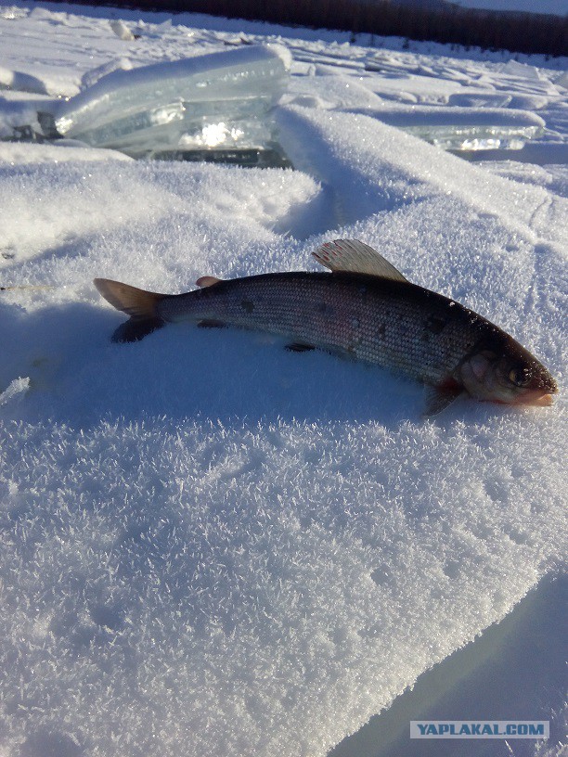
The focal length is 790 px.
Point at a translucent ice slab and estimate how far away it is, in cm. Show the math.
Position in the image: (183, 104)
Edge pixels: (55, 124), (285, 85)
Apparent size = sqrt((285 - 55)^2 + (124 - 85)^2) = 233 px
Physical size ≈ 60.0 cm
Distance from the camera = focal length * physical size / apparent size = 790 * 60.0 / 233 = 203.4 cm
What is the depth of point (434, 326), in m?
0.866
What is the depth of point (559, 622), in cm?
74.9
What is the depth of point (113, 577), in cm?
73.3
